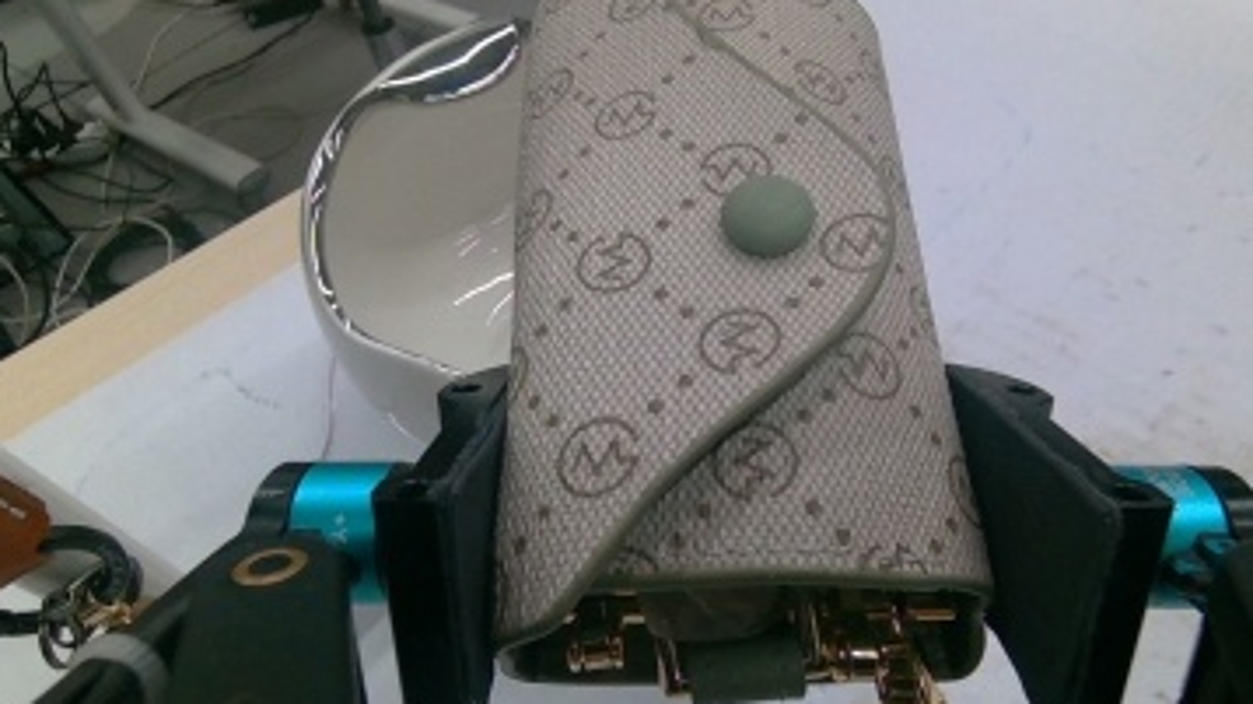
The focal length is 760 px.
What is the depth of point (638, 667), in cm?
9.1
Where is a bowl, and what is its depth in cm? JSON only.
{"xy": [407, 257], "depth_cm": 23.9}
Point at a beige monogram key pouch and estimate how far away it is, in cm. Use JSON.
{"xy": [722, 323], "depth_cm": 9.2}
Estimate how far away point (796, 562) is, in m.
0.084
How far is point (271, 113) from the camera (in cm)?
155.1
